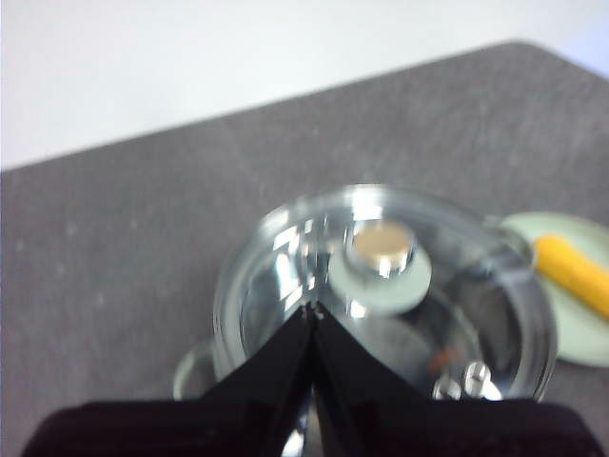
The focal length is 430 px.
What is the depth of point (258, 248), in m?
0.370
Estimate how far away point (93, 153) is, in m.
0.708
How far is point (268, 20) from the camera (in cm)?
70.8
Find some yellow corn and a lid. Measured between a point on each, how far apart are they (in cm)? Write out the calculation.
Yellow corn: at (561, 262), depth ≈ 47.2 cm
Lid: at (423, 283), depth ≈ 28.6 cm
Gap in the image plane ≈ 19.7 cm
Depth gap = 47.2 - 28.6 = 18.6 cm
Distance = sqrt(gap in the image plane^2 + depth gap^2) = sqrt(19.7^2 + 18.6^2) = 27.1 cm
